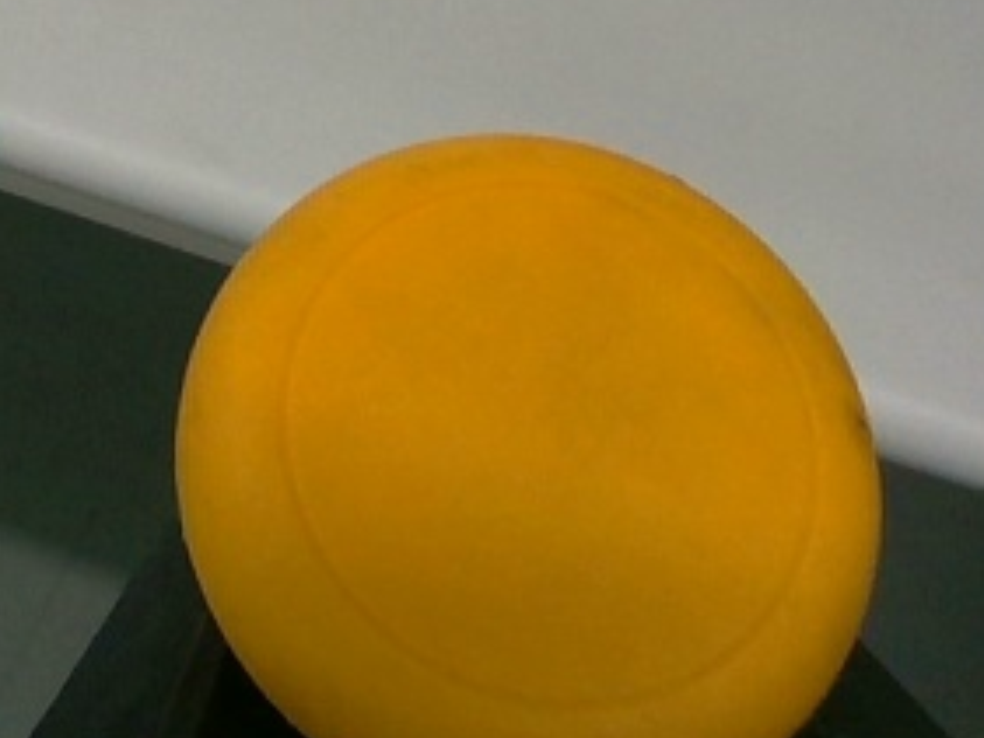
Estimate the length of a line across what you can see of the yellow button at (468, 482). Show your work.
Real size: about 3.6 cm
Edge pixels: (180, 482), (877, 482)
Size in pixels = 877 - 180 = 697 px
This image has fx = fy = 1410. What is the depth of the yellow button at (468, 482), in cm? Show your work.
Depth = focal length * real size / size in pixels = 1410 * 3.6 / 697 = 7.3 cm
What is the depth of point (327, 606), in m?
0.068
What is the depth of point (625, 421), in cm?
7.2
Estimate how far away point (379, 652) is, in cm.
6.7
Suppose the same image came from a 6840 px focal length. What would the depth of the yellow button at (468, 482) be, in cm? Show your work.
Depth = focal length * real size / size in pixels = 6840 * 3.6 / 697 = 35.3 cm
